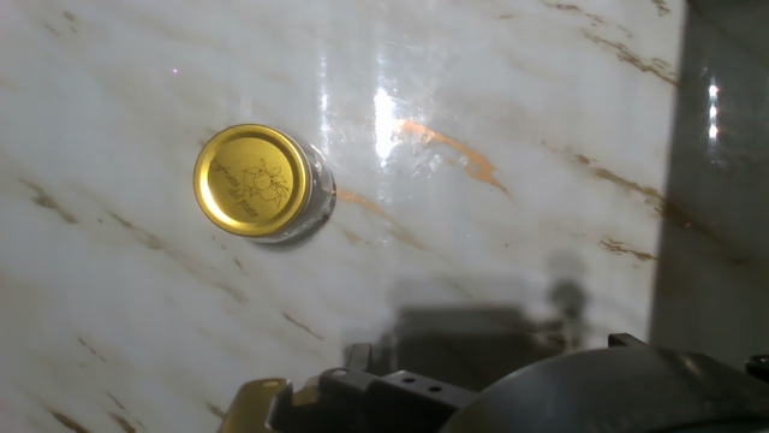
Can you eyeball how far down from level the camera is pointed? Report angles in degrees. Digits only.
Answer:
88
